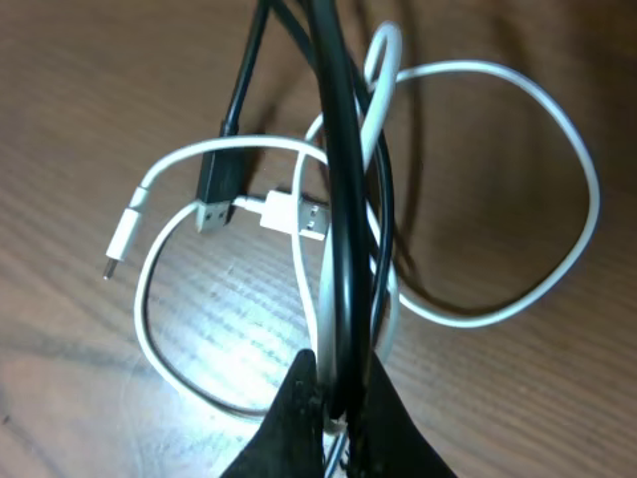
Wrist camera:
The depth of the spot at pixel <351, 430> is 2.6 inches.
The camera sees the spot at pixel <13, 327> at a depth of 7.6 inches.
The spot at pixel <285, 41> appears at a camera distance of 6.6 inches.
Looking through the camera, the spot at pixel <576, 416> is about 6.1 inches away.
